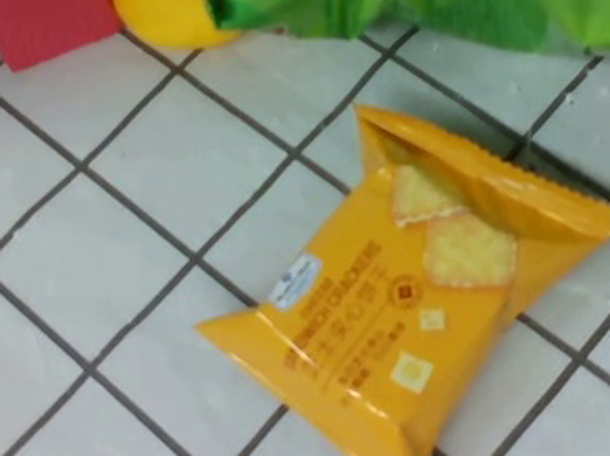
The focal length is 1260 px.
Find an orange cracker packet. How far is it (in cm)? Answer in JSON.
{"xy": [377, 327], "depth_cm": 28.3}
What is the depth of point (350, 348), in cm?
28.2
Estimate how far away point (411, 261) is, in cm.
28.8
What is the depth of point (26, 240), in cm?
34.2
